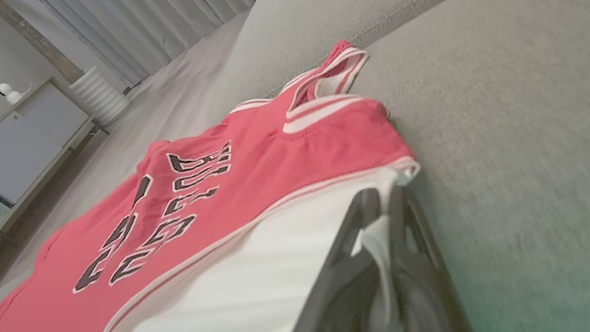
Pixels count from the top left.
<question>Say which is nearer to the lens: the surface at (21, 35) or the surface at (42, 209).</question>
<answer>surface at (42, 209)</answer>
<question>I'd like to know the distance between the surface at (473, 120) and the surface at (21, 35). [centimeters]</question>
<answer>363.9</answer>
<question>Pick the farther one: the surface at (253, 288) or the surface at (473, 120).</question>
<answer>surface at (473, 120)</answer>
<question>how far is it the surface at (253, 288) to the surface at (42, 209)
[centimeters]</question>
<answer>288.4</answer>
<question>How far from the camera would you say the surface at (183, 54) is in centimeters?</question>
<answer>373.4</answer>
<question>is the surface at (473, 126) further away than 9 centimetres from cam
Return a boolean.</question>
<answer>True</answer>
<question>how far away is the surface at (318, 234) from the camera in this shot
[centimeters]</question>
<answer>15.6</answer>
